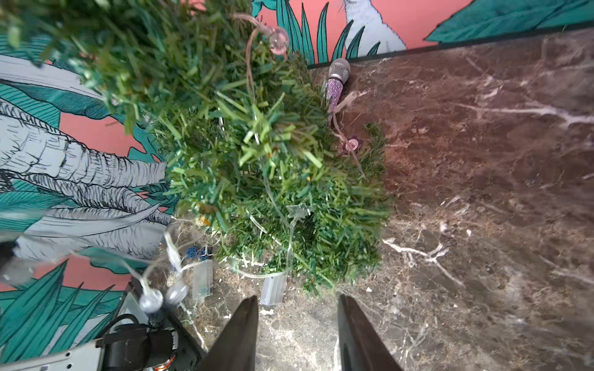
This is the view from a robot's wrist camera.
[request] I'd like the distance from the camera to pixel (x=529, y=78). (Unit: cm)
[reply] 32.2 cm from the camera.
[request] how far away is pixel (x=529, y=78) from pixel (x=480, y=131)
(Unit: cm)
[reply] 10.3 cm
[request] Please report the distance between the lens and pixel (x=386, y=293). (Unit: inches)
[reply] Roughly 12.7 in.
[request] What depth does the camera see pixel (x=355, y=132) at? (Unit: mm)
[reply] About 445 mm from the camera.
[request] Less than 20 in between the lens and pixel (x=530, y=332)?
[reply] Yes.
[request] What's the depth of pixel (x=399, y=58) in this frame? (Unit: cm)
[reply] About 45.3 cm from the camera.
